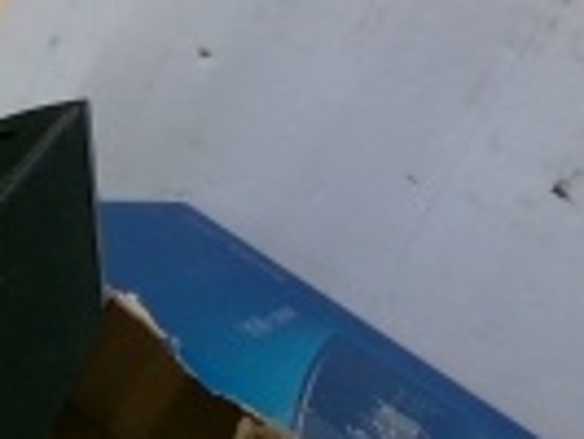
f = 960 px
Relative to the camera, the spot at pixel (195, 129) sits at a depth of 15.9 inches.
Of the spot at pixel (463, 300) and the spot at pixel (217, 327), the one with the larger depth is the spot at pixel (463, 300).
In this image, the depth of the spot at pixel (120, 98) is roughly 16.3 inches.
